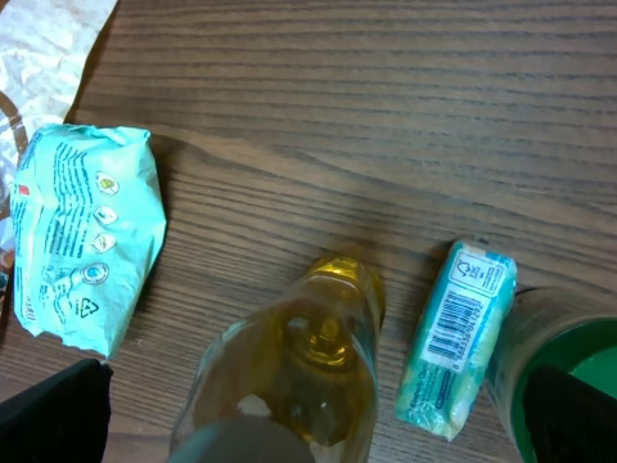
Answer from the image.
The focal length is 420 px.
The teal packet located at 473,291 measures 3 centimeters across.
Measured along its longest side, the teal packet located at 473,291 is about 7 centimeters.
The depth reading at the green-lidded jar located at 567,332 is 14 centimeters.
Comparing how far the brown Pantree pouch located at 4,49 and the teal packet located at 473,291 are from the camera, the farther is the brown Pantree pouch.
